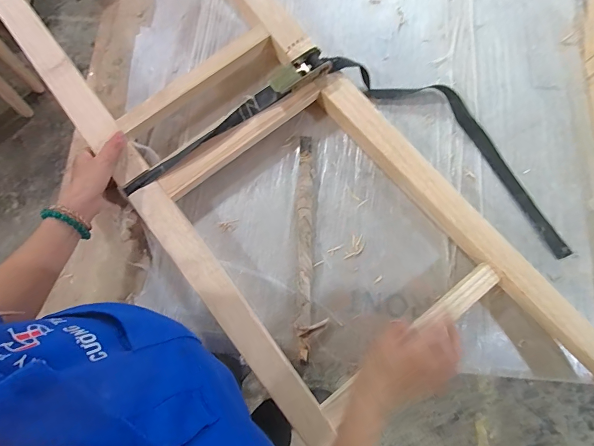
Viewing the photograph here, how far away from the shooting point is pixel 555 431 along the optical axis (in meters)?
1.151

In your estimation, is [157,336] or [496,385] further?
[496,385]

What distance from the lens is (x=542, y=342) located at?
0.534m

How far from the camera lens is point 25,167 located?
1346 mm

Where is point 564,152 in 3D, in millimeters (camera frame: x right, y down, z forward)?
(428, -114, 593)

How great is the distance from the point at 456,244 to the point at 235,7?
557 mm

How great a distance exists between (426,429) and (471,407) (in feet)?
0.524

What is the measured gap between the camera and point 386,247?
56.4 centimetres

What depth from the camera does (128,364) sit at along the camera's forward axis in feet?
0.833

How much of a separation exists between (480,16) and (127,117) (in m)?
0.621

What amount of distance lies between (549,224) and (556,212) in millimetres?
27

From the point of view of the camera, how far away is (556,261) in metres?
0.555

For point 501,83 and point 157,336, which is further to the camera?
point 501,83

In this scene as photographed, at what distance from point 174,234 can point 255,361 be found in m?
0.211

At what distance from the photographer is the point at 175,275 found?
1.801 feet

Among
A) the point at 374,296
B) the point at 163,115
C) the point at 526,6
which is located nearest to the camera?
the point at 374,296

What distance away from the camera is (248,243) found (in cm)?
56.4

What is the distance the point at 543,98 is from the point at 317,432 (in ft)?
2.033

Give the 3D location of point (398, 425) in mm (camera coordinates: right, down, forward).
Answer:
(325, 647, 1185)

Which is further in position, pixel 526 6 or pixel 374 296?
pixel 526 6

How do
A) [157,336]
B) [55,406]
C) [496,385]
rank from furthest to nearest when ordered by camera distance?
[496,385] > [157,336] > [55,406]

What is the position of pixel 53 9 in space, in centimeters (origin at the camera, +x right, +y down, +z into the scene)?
(-96.4, -84.7, 146.7)

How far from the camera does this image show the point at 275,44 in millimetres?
597
